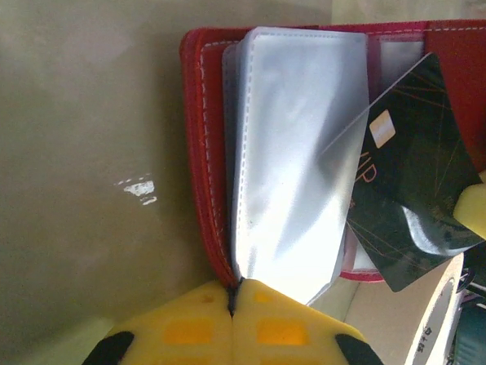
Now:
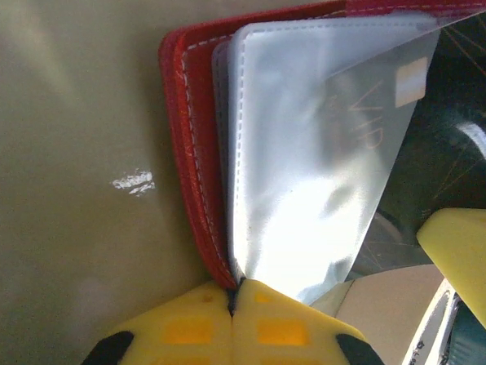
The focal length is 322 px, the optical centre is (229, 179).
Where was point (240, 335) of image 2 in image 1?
on the gripper
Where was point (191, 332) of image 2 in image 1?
on the gripper
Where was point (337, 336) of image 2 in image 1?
on the gripper
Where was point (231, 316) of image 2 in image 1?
on the gripper
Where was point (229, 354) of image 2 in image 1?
on the gripper
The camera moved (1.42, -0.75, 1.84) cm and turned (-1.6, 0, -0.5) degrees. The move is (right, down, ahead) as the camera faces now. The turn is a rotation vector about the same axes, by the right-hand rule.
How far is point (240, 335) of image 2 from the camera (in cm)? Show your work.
In image 1: it moves with the camera, so can't triangulate
Estimated depth ≈ 6.3 cm
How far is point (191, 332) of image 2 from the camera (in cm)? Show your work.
In image 1: it moves with the camera, so can't triangulate
Estimated depth ≈ 7.0 cm
